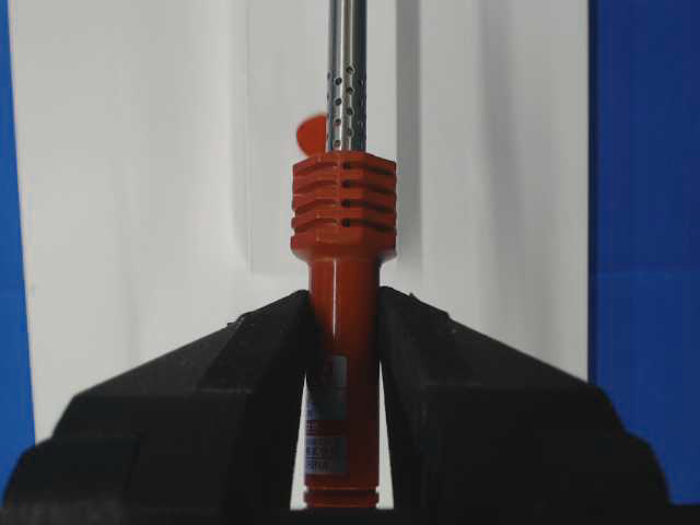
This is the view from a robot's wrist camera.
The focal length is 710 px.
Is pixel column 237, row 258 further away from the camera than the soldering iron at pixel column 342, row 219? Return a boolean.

true

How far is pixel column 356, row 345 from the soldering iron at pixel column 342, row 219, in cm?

2.7 centimeters

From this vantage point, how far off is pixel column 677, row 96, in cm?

30.4 centimeters

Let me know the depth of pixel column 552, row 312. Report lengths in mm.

299 millimeters

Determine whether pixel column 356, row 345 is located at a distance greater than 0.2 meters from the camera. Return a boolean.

false

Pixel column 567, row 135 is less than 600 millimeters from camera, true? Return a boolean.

true

